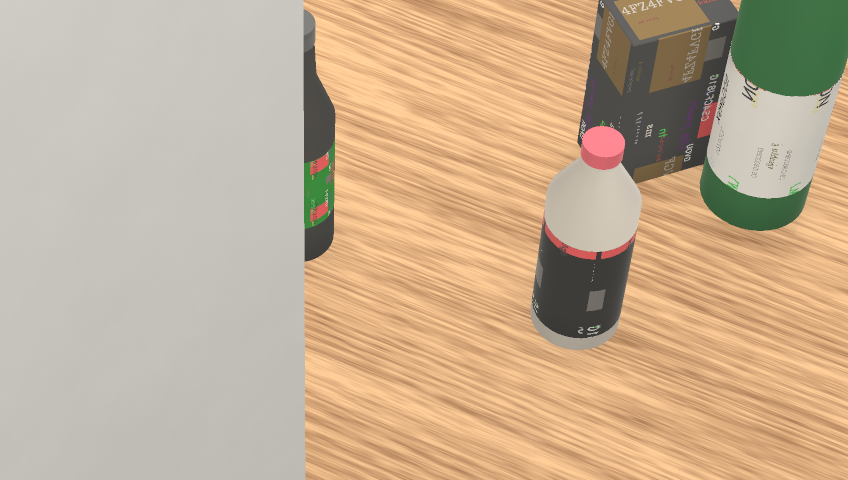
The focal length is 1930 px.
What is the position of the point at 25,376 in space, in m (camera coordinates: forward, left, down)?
(0.988, 0.204, 0.070)

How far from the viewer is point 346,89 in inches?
65.10

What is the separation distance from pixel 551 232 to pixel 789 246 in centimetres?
25.6

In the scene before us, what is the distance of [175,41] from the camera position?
3.016 ft

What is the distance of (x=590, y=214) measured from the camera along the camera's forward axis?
4.507ft

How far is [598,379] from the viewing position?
1.465 m

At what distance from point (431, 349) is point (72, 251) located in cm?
55.7

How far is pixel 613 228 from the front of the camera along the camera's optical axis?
54.30 inches

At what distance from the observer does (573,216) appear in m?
1.378

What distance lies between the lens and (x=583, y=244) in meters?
1.389

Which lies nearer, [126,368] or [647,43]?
[126,368]

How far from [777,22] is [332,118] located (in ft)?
1.094

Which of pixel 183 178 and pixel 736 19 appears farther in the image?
pixel 736 19

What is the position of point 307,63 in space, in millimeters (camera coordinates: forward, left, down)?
(1386, 84, -127)

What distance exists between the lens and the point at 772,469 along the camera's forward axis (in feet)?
4.656

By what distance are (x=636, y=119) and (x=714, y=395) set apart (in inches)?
9.08

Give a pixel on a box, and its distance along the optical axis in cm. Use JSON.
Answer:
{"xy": [658, 79], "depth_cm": 150.5}
